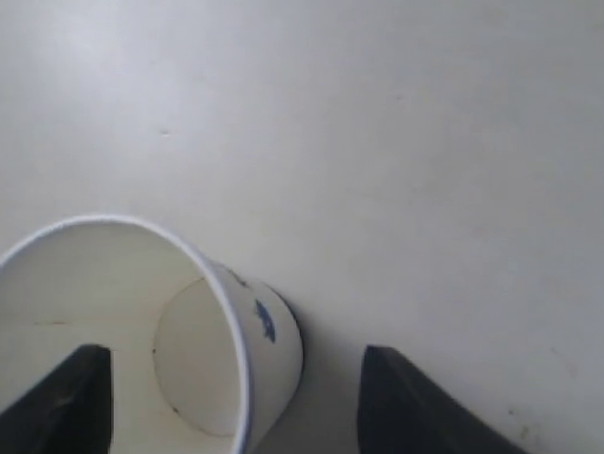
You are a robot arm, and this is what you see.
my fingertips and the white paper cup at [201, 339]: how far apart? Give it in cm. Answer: approx. 8.1 centimeters
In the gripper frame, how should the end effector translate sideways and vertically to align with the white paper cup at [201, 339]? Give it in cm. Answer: left 1.2 centimeters; down 3.3 centimeters
